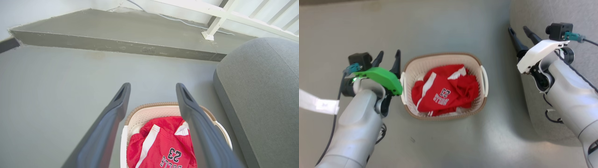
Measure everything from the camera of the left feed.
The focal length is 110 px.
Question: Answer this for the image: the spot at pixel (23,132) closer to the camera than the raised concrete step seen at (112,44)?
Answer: yes

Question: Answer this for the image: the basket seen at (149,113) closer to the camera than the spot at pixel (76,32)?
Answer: yes

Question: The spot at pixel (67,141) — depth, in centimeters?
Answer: 35

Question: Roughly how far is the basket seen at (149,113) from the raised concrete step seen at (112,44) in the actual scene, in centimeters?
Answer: 38

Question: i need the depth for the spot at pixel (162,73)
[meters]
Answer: 0.59

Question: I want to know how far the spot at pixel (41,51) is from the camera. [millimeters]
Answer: 485

